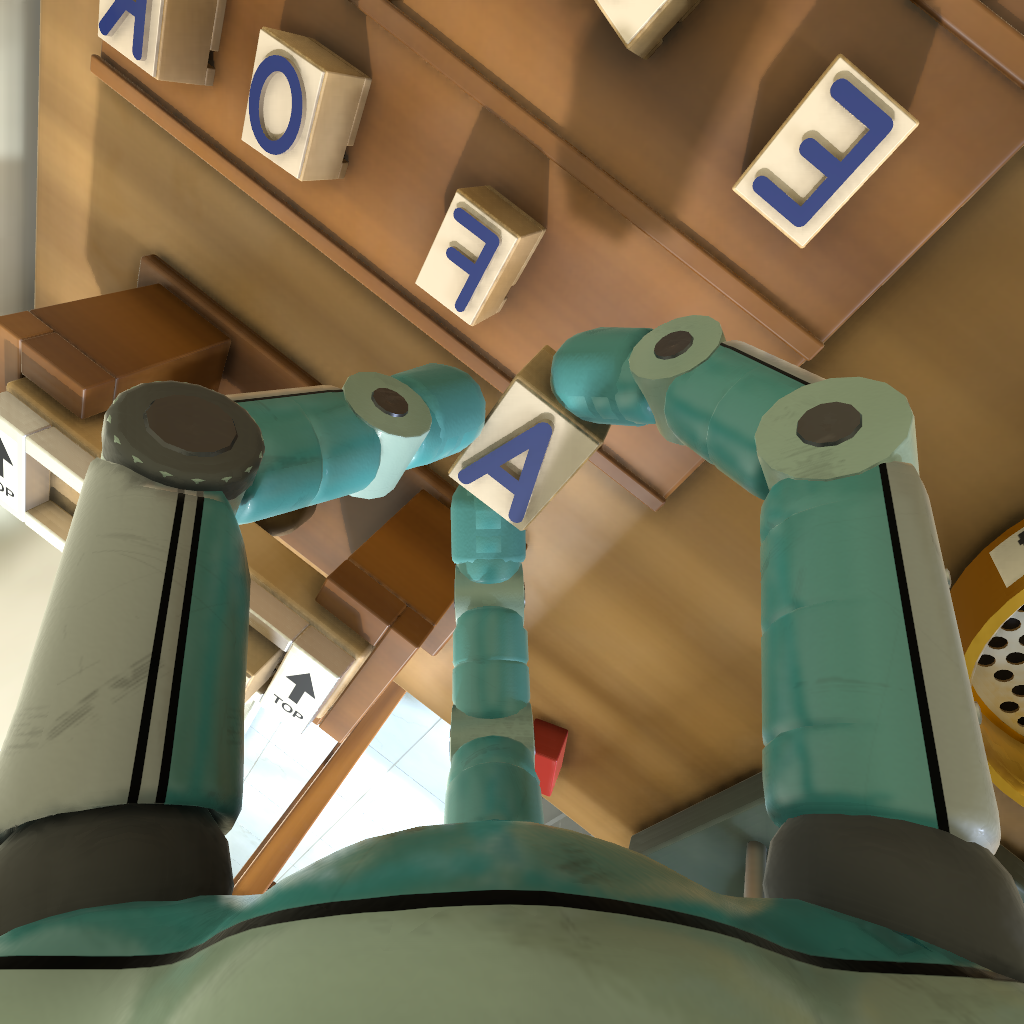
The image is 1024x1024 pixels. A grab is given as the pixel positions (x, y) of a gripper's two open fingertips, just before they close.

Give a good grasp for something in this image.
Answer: [[746, 94], [887, 217]]

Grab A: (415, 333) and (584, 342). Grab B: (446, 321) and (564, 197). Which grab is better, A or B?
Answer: B

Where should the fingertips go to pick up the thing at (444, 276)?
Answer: [[430, 207], [547, 297]]

